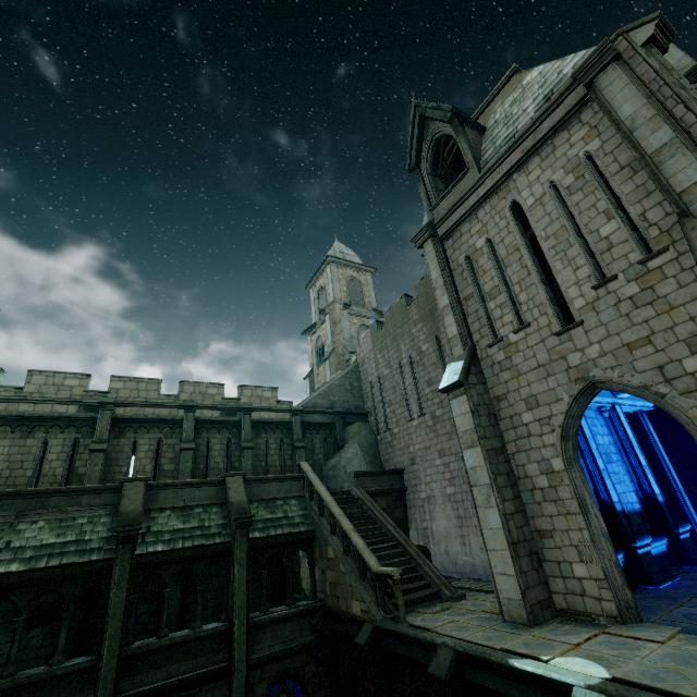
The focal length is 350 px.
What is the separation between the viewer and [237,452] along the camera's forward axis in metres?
18.1

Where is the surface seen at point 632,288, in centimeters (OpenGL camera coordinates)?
(653, 139, -802)

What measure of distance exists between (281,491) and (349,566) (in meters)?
4.70

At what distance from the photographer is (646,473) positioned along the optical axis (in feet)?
42.1

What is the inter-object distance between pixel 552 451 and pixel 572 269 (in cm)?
482

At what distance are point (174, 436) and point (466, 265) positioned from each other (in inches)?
602

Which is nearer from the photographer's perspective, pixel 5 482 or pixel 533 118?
pixel 533 118

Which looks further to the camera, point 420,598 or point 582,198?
point 420,598

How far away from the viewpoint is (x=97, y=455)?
14.7m

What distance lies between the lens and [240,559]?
39.3 ft

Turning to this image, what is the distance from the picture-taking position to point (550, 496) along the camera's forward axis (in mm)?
9016

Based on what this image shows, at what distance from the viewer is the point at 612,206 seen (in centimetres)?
859

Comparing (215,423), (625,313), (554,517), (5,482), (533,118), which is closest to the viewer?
(625,313)

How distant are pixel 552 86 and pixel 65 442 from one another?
2229cm

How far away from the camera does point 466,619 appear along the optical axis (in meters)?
9.21

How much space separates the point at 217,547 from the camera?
1215 cm

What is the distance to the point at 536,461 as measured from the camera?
31.0ft

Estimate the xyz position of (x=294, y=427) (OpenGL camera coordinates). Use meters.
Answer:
(-3.08, -4.51, -19.91)

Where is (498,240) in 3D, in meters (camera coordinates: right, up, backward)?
(4.92, 3.56, -11.45)

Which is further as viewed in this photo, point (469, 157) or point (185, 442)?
point (185, 442)

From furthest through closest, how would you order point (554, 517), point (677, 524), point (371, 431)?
point (371, 431), point (677, 524), point (554, 517)

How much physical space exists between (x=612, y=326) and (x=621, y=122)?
4814 mm

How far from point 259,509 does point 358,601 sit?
523cm
